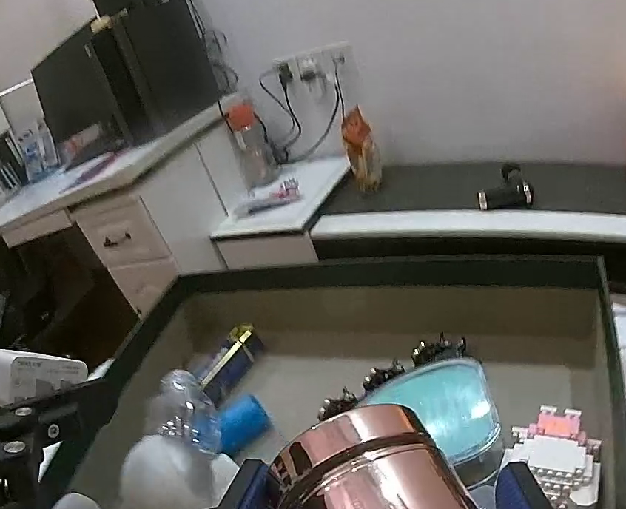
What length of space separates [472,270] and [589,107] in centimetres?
102.8

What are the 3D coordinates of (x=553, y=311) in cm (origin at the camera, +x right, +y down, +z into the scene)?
(12.7, 2.6, 21.8)

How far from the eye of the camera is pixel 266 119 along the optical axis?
1.396 m

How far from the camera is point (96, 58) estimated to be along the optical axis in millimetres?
1066

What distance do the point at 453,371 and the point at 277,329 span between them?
0.144 meters

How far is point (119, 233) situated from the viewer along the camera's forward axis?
3.712ft

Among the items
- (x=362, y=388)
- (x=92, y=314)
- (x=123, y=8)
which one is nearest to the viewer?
(x=362, y=388)

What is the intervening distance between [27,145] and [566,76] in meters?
2.232

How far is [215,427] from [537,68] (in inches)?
43.98

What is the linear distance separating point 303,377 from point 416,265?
97 mm

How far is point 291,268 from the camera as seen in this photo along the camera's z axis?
283 mm

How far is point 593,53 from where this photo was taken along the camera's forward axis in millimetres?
889

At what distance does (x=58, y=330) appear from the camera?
203.8cm

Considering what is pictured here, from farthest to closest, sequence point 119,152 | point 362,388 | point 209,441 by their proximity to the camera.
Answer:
point 119,152, point 362,388, point 209,441

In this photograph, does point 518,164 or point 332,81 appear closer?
point 518,164

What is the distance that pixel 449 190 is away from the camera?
3.558 feet

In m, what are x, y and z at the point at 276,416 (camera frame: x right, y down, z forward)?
(-0.023, 0.093, 0.252)

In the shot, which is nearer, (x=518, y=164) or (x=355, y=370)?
(x=355, y=370)

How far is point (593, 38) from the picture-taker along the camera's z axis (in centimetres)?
86.7

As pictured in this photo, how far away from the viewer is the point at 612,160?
3.315ft

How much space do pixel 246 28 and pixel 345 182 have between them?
56.8 centimetres

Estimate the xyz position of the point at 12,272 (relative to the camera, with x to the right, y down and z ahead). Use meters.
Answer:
(-1.271, -0.003, 1.633)

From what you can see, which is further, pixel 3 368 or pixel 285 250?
pixel 285 250
